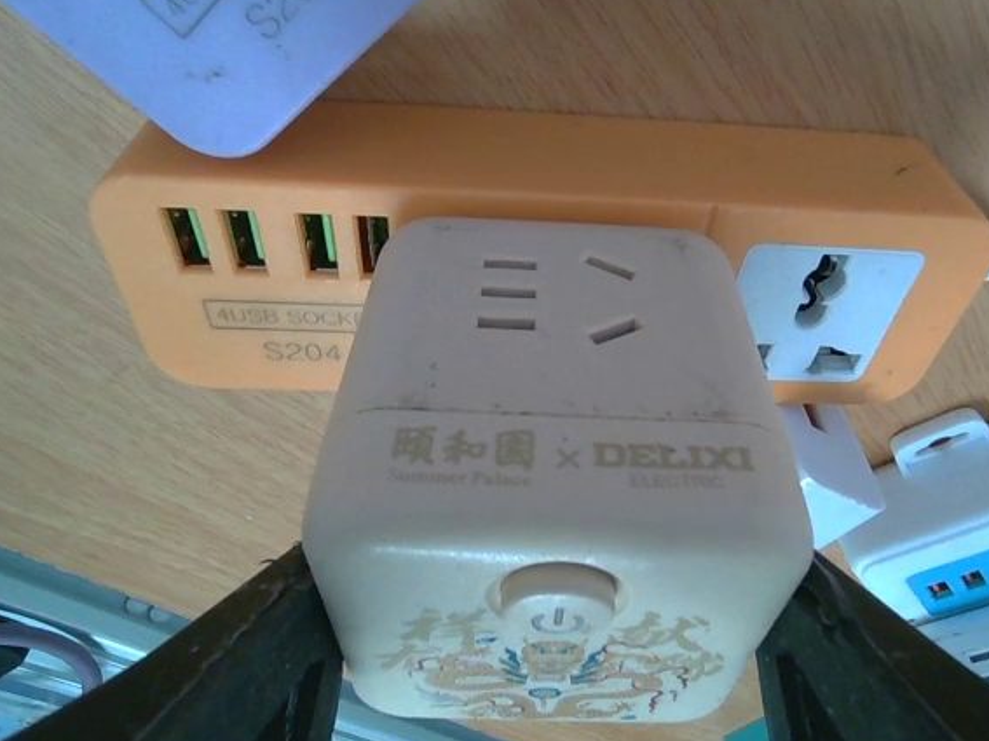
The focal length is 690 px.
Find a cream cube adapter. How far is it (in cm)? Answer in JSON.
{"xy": [557, 527], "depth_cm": 7.2}
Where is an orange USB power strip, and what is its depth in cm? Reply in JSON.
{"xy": [243, 260], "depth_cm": 11.9}
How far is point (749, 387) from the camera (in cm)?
8.7
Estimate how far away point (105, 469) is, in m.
0.201
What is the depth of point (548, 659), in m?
0.085
